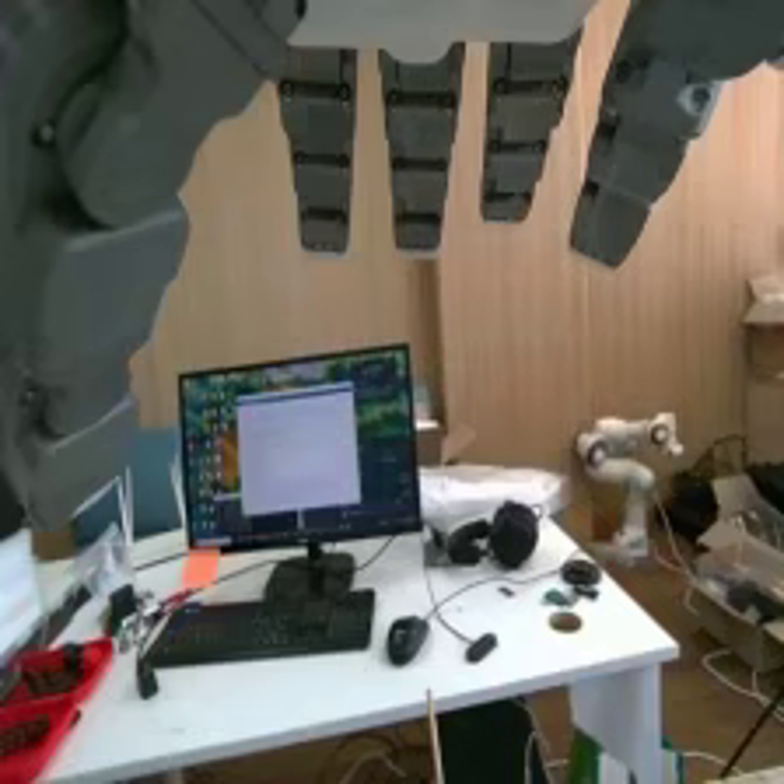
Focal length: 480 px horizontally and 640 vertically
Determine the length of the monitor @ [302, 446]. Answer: 536 millimeters.
